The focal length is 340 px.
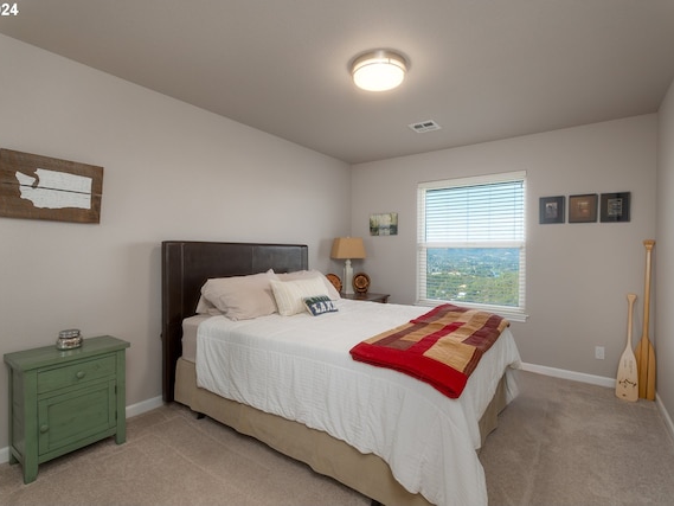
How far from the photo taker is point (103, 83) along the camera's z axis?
2.45m

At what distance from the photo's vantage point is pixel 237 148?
337 cm

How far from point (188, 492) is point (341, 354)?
3.51 feet

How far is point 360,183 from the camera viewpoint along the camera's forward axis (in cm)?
485

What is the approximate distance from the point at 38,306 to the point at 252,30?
213 centimetres

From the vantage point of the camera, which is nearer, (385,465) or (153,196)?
(385,465)

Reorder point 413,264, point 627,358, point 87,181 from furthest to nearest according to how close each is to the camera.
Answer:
point 413,264 → point 627,358 → point 87,181

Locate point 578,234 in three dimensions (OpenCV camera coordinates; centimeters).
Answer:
(237, -18, 332)

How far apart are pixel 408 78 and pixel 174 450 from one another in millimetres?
2947

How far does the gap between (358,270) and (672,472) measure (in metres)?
3.46

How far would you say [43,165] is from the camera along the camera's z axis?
2.16 m

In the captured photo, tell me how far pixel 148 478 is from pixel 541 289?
3.65m

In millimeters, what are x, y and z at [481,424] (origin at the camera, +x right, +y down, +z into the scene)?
(882, 1046, 2076)

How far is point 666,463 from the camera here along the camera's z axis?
2.00 m

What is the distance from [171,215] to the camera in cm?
286

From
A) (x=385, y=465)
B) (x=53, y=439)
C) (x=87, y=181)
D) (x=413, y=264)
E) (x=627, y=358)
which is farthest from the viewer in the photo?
(x=413, y=264)

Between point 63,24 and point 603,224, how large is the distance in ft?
14.3

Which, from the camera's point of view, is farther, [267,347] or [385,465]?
[267,347]

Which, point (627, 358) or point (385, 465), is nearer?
point (385, 465)

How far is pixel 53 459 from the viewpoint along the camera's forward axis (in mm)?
2067

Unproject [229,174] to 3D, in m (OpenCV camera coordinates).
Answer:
(-1.02, -0.74, 3.30)

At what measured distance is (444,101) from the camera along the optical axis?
9.22 feet

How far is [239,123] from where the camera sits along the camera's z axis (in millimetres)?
3383
